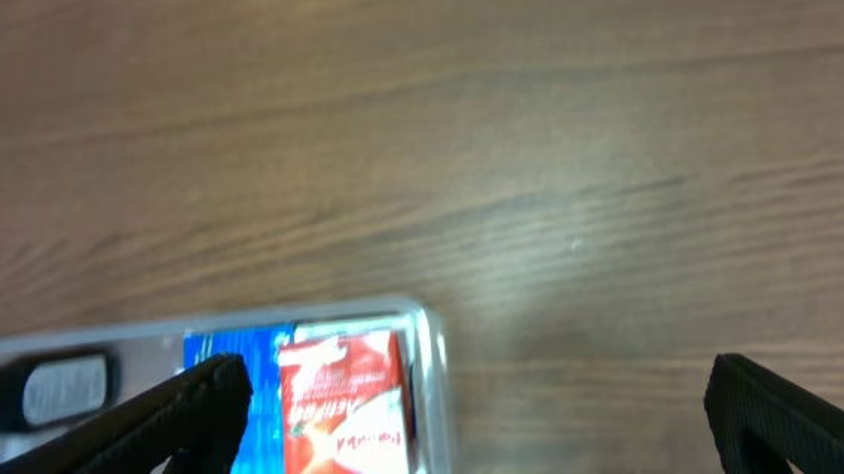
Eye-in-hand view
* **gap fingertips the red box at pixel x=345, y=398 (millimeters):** 210
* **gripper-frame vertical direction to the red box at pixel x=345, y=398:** down
